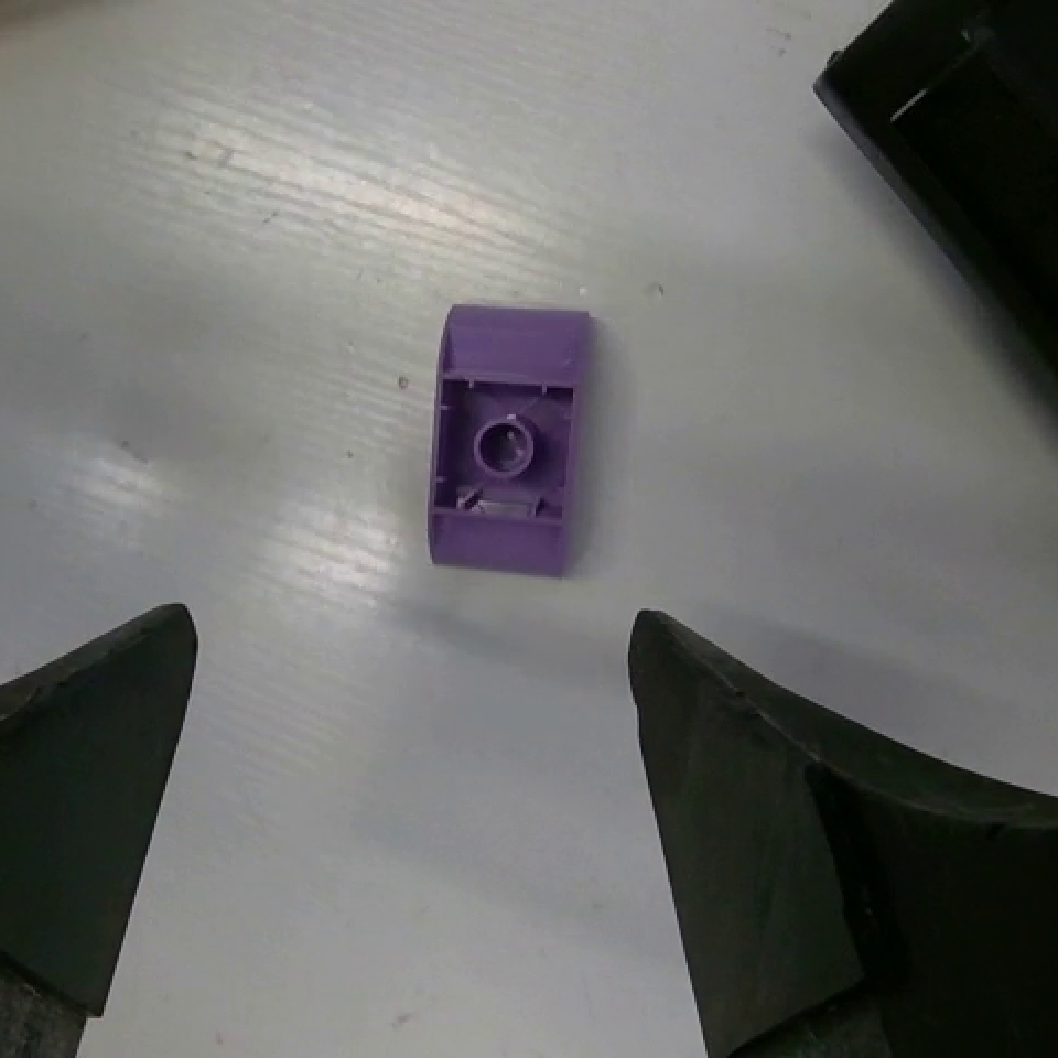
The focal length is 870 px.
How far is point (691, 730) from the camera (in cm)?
11.2
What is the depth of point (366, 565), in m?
0.224
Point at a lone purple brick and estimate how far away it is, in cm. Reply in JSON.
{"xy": [505, 437], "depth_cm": 19.4}
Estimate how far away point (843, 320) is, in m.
0.193
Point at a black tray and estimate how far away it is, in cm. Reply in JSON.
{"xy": [1017, 177], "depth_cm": 14.9}
